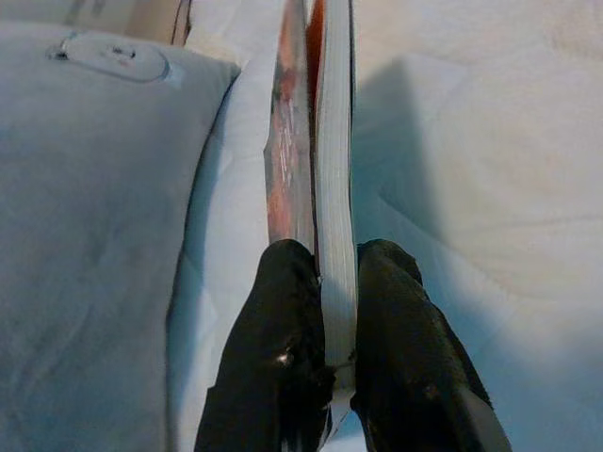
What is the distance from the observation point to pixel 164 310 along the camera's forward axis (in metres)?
0.257

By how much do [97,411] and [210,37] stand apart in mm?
435

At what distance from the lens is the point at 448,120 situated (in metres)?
0.210

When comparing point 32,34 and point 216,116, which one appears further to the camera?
point 216,116

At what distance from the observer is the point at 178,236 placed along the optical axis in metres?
0.279

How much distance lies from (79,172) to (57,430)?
0.144m

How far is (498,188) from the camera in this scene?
179mm

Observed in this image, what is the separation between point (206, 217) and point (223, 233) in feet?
0.095

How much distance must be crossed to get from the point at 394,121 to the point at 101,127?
0.636 feet

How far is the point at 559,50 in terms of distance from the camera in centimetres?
18.8

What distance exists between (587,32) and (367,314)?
0.202 meters

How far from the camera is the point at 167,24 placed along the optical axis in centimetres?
55.1

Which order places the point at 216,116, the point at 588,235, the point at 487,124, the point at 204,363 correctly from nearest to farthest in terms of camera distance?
the point at 588,235 < the point at 487,124 < the point at 204,363 < the point at 216,116

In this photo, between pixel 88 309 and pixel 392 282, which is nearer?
pixel 392 282

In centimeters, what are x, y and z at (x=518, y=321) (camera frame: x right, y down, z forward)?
(8.9, 4.0, 15.4)

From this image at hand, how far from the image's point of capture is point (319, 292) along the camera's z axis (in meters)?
0.075

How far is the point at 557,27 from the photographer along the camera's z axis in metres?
0.194

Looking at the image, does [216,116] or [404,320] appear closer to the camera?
[404,320]

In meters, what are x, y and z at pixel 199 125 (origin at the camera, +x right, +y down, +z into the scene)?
(-0.085, -0.083, 0.325)

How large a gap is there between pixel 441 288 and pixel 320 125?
11.8 centimetres

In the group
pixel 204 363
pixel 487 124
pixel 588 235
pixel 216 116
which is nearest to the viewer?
pixel 588 235

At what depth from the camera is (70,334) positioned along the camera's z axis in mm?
205

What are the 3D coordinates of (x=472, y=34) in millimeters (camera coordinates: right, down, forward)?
(102, -112, 225)
